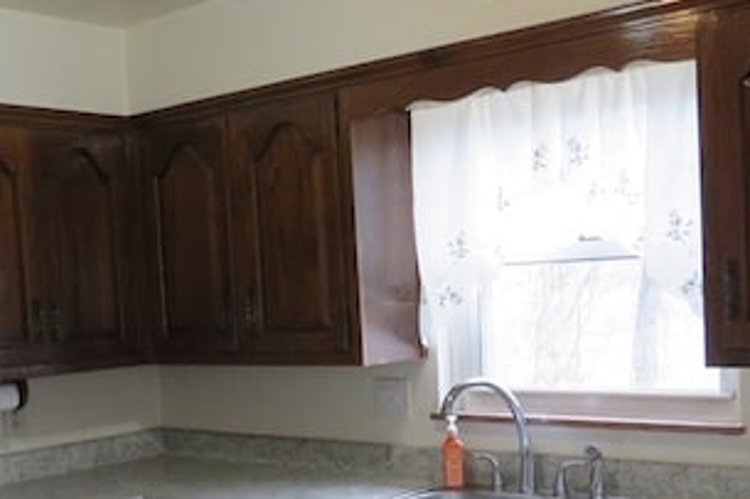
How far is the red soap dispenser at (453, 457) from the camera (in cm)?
305.1
